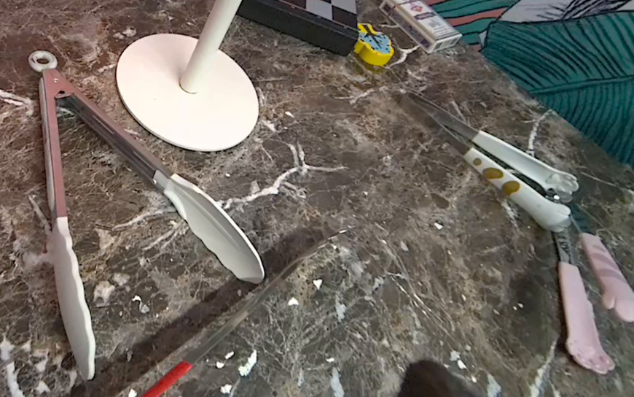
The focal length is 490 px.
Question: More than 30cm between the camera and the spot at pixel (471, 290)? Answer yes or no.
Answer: Yes

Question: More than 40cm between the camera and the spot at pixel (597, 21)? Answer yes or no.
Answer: Yes

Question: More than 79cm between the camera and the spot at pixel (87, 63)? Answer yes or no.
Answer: No

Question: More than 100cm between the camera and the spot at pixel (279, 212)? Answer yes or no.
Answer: No

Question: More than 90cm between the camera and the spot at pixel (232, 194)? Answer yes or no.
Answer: No

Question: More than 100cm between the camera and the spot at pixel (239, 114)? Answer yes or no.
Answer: No

